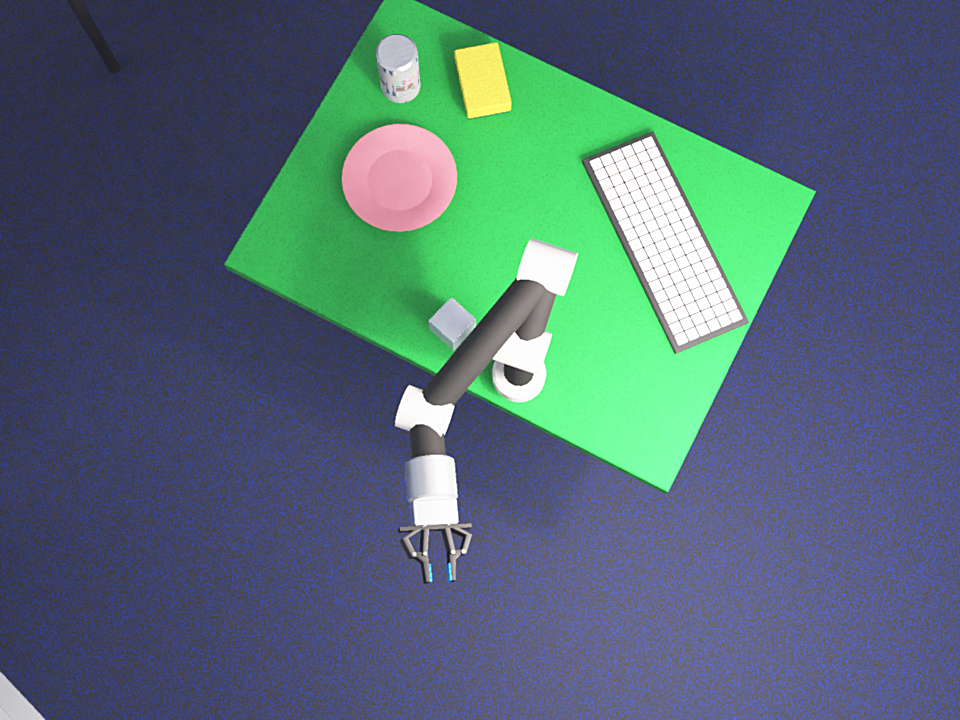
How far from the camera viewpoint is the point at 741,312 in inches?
80.48

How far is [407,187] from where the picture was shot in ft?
6.911

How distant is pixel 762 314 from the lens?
2810mm

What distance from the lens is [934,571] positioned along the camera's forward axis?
2.673m

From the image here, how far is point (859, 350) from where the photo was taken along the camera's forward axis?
2.790 metres

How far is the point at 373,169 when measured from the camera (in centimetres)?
211.4

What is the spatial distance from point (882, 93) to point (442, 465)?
1.685 meters

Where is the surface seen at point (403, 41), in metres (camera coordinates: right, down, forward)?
(-0.122, -0.507, 2.042)

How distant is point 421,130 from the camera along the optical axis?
6.952 ft

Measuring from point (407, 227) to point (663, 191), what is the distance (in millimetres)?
422

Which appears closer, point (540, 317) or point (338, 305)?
point (540, 317)

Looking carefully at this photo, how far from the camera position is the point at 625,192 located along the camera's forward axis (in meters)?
2.091

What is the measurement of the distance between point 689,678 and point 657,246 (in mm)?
1010

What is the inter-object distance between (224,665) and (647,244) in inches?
49.77

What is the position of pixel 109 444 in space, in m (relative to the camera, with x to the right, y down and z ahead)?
(-0.791, 0.181, 2.737)

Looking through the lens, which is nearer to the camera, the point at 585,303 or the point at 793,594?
the point at 585,303

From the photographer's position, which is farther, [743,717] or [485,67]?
[743,717]
